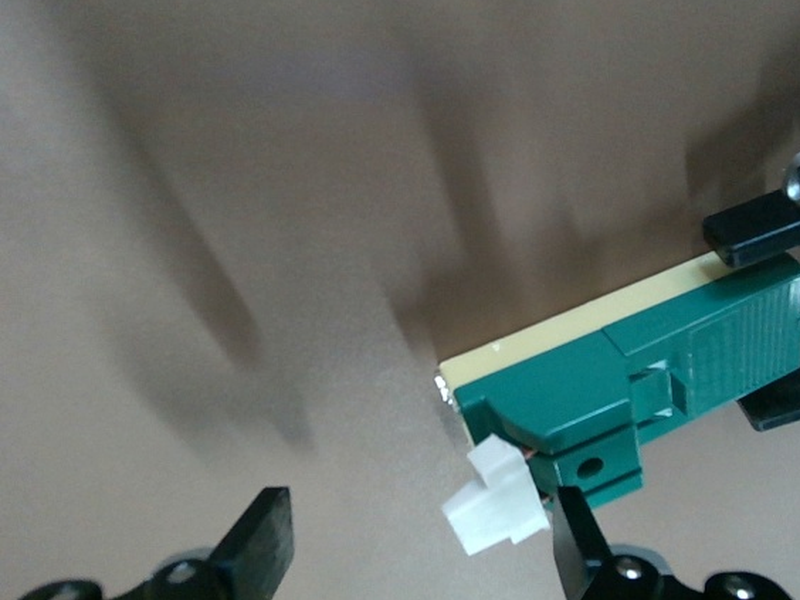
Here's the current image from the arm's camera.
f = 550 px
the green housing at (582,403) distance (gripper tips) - 58 millimetres
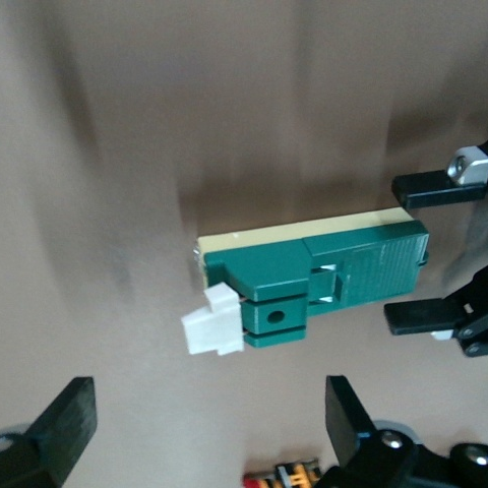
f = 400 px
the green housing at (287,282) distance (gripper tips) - 57 millimetres
